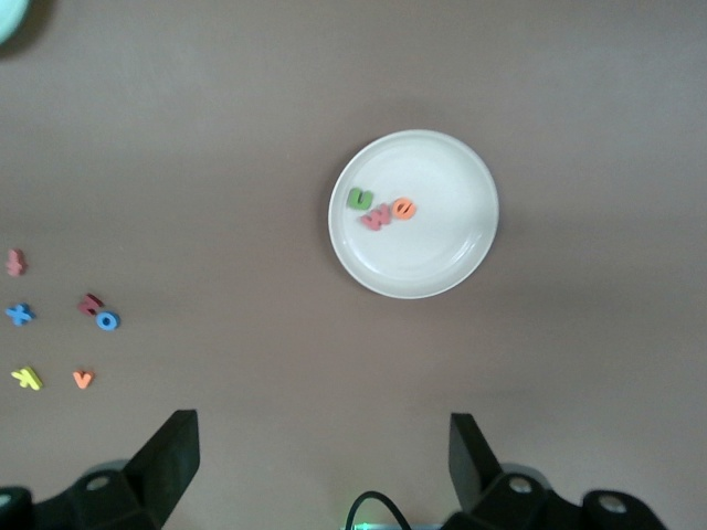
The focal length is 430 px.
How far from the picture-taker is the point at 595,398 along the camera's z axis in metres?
0.60

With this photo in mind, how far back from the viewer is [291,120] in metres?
0.49

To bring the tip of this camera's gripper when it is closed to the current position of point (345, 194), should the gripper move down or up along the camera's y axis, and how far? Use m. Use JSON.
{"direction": "up", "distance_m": 0.144}

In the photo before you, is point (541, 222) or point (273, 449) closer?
point (541, 222)

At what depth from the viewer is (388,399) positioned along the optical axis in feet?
1.96

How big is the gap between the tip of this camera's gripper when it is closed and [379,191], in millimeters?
377

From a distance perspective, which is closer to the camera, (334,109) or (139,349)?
(334,109)

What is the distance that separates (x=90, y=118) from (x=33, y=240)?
17.2cm

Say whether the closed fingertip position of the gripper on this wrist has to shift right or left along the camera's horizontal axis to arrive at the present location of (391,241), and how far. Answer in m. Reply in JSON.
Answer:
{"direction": "right", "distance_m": 0.054}

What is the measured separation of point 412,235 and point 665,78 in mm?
337

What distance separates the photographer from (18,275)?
1.761ft

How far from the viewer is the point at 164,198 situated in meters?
0.51

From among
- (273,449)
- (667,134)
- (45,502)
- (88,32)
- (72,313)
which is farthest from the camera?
(273,449)

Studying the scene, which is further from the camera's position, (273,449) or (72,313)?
(273,449)

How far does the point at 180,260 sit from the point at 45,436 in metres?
0.35

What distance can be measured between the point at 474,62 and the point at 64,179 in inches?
19.54

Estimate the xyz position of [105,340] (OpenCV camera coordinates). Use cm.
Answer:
(-33.5, 9.9, 56.7)

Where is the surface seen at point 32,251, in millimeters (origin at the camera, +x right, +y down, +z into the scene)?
(-405, -19, 529)

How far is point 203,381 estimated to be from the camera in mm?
587

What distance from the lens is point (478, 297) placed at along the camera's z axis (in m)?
0.56

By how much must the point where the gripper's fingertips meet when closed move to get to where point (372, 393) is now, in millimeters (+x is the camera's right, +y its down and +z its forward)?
(34, 117, 432)

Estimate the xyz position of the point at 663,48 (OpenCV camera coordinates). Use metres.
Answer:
(0.343, -0.245, 0.474)

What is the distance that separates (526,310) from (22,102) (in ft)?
2.15

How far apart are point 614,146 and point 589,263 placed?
145 millimetres

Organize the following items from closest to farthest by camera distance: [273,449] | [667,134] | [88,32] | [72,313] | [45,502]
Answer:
[45,502]
[88,32]
[667,134]
[72,313]
[273,449]

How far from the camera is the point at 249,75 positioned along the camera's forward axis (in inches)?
18.69

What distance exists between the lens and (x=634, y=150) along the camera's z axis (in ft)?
1.66
